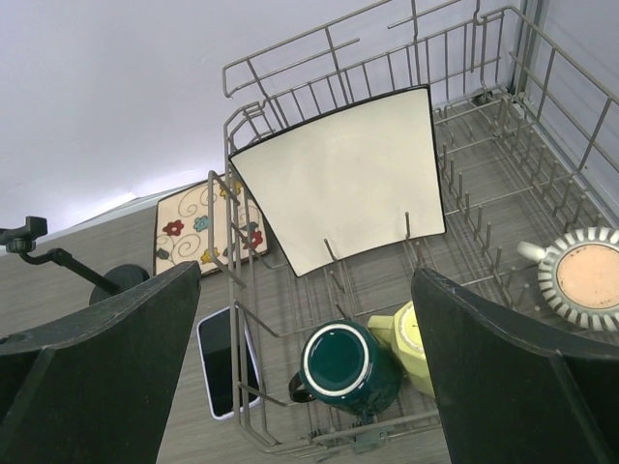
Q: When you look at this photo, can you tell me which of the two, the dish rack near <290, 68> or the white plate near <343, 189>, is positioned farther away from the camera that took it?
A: The dish rack
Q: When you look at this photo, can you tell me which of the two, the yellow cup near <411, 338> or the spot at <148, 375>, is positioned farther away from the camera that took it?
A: The yellow cup near <411, 338>
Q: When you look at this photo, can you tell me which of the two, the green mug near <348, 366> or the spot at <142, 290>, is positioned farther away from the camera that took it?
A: The green mug near <348, 366>
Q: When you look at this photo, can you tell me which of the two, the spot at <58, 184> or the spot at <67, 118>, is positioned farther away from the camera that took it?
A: The spot at <58, 184>
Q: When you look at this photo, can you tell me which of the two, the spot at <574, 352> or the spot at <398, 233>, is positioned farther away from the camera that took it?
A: The spot at <398, 233>
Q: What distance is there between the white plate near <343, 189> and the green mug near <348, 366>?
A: Approx. 19.7 cm
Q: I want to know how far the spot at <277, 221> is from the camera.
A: Approx. 46.6 cm
